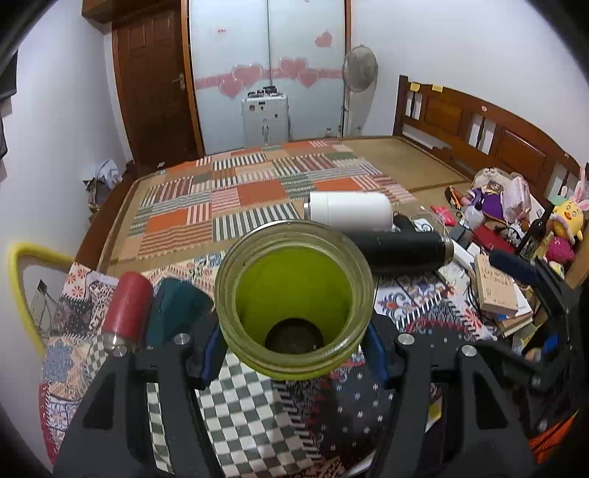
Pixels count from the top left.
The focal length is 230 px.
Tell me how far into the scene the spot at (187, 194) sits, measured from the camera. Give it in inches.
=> 35.9 inches
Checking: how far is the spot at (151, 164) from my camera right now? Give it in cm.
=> 229.6 centimeters
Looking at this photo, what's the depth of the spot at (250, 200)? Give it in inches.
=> 33.3 inches
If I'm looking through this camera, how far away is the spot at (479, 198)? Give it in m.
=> 0.776 meters
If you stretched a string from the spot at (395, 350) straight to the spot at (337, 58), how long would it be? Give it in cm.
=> 246.2 centimeters
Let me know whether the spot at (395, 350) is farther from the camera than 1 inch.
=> Yes
